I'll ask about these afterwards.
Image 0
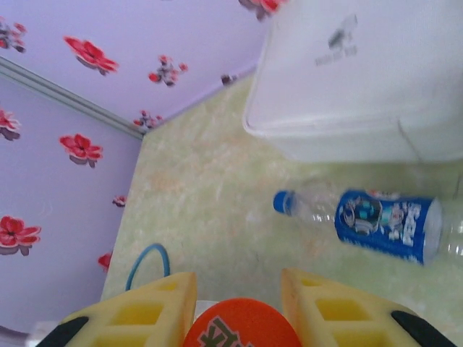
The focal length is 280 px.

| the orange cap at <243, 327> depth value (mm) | 62 |
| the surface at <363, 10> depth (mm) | 306 |
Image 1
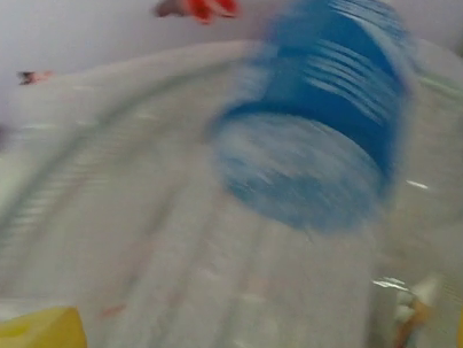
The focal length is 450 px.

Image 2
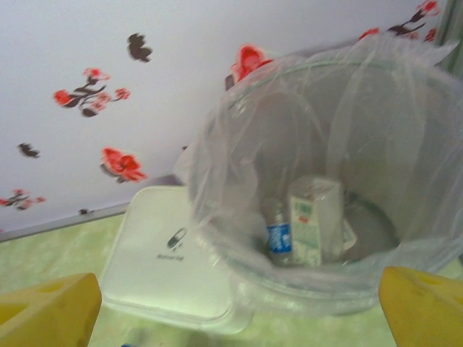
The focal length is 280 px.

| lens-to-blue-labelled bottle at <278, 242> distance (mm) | 434 |
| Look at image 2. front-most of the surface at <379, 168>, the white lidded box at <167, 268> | surface at <379, 168> |
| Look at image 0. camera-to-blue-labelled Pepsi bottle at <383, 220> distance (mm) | 248 |
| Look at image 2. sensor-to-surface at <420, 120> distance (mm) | 276 |
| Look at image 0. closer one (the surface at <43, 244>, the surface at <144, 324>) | surface at <144, 324> |
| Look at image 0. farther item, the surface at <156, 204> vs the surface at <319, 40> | surface at <156, 204> |
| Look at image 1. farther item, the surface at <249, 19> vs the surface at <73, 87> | surface at <249, 19> |
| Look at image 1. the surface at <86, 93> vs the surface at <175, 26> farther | surface at <175, 26> |
